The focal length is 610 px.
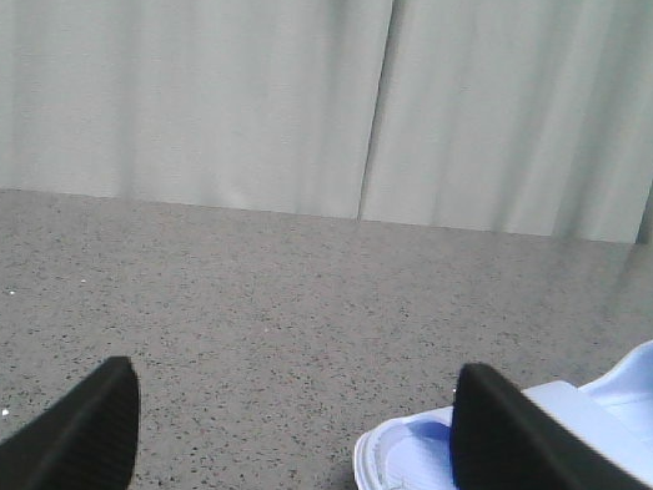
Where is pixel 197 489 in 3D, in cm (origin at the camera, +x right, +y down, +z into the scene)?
(-5.8, 11.0, 28.0)

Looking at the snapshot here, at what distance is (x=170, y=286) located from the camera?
1.485 ft

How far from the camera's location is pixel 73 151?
57.3 centimetres

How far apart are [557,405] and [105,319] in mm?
270

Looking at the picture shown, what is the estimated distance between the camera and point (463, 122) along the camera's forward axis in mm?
699

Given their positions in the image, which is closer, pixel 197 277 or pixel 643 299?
pixel 197 277

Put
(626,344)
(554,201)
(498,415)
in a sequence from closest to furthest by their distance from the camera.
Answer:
(498,415) < (626,344) < (554,201)

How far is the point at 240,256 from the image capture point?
0.53m

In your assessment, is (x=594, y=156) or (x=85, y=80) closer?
(x=85, y=80)

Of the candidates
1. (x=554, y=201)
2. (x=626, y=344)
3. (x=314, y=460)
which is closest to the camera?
(x=314, y=460)

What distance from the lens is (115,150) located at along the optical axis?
0.59m

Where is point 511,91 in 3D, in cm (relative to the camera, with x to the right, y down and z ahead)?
(20.7, -17.3, 70.0)

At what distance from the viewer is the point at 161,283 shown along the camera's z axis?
0.45 m

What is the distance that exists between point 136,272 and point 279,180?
0.737 feet

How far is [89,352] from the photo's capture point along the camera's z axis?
0.36 metres

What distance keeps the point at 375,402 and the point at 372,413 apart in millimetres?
12

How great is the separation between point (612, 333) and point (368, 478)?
0.36 metres

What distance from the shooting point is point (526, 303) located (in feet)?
1.83

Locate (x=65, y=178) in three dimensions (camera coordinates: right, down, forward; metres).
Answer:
(-0.250, -0.063, 0.581)

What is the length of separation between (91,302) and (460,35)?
1.499 feet

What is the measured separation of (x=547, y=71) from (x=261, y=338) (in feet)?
1.58

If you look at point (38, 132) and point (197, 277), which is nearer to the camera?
point (197, 277)

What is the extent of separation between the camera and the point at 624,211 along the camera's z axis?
0.80 m
